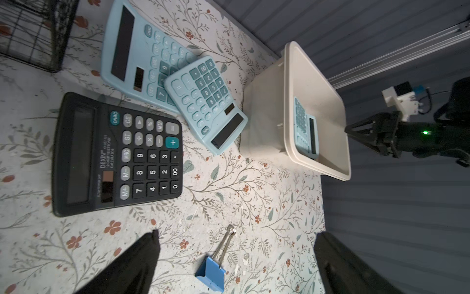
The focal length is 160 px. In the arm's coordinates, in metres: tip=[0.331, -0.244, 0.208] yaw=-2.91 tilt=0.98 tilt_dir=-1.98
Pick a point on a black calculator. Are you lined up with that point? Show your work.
Black calculator: pixel (118, 162)
Going straight down, the gripper lands at: (145, 212)
Offset right in the picture ≈ -0.045 m
Offset up in the picture ≈ 0.059 m
Picture right, in the arm's axes = (cos(yaw), sin(yaw)) = (cos(-2.91), sin(-2.91)) = (-0.973, -0.230)
Picture up, in the arm's axes = (-sin(yaw), cos(yaw)) = (0.230, -0.973)
Move = offset right × picture right + offset up × picture up = -0.045 × (-0.973, -0.230) + 0.059 × (0.230, -0.973) = (0.057, -0.047) m
New position = tip + move = (0.331, -0.244) + (0.057, -0.047) = (0.388, -0.291) m
Length of the move = √(0.057² + (-0.047)²) = 0.074 m
Lined up (within 0.02 m)? 0.074 ≥ 0.02, so no
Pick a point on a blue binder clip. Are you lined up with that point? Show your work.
Blue binder clip: pixel (211, 273)
Going straight down, the gripper lands at: (145, 212)
Offset right in the picture ≈ 0.106 m
Offset up in the picture ≈ -0.093 m
Picture right, in the arm's axes = (cos(yaw), sin(yaw)) = (cos(-2.91), sin(-2.91)) = (-0.973, -0.230)
Picture up, in the arm's axes = (-sin(yaw), cos(yaw)) = (0.230, -0.973)
Move = offset right × picture right + offset up × picture up = 0.106 × (-0.973, -0.230) + (-0.093) × (0.230, -0.973) = (-0.125, 0.066) m
New position = tip + move = (0.331, -0.244) + (-0.125, 0.066) = (0.206, -0.178) m
Length of the move = √((-0.125)² + 0.066²) = 0.141 m
Lined up (within 0.02 m)? 0.141 ≥ 0.02, so no
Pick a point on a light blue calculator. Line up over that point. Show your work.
Light blue calculator: pixel (306, 137)
Going straight down, the gripper lands at: (145, 212)
Offset right in the picture ≈ 0.312 m
Offset up in the picture ≈ 0.147 m
Picture right, in the arm's axes = (cos(yaw), sin(yaw)) = (cos(-2.91), sin(-2.91)) = (-0.973, -0.230)
Picture up, in the arm's axes = (-sin(yaw), cos(yaw)) = (0.230, -0.973)
Move = offset right × picture right + offset up × picture up = 0.312 × (-0.973, -0.230) + 0.147 × (0.230, -0.973) = (-0.270, -0.215) m
New position = tip + move = (0.331, -0.244) + (-0.270, -0.215) = (0.061, -0.459) m
Length of the move = √((-0.270)² + (-0.215)²) = 0.345 m
Lined up already (within 0.02 m)? 0.345 ≥ 0.02, so no
